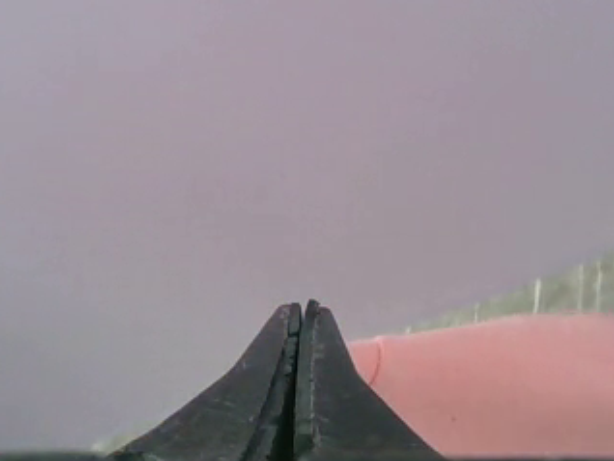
> Which is closer: the spot at pixel x=369, y=326, the spot at pixel x=526, y=159? Answer in JSON.
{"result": "spot at pixel x=526, y=159"}
> How do the spot at pixel x=74, y=135 and the spot at pixel x=334, y=367 compare, which is closer to the camera? Answer in JSON.
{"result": "spot at pixel x=334, y=367"}
> For my depth test, please say which of the spot at pixel x=149, y=369 and the spot at pixel x=363, y=170 is the farther object. Answer in JSON.
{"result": "spot at pixel x=149, y=369"}
> what is distance of the spot at pixel x=363, y=278 to the camera
Report lengths in centimeters. Answer in JSON.
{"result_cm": 78}
> Judging from the image, how far is the spot at pixel x=369, y=326 from the spot at pixel x=149, y=369 in centimeters? Answer in JSON.
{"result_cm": 27}
> Give an estimate of the distance between the spot at pixel x=363, y=278 and the spot at pixel x=74, y=135. Report lengths in centimeters. Answer in JSON.
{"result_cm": 32}
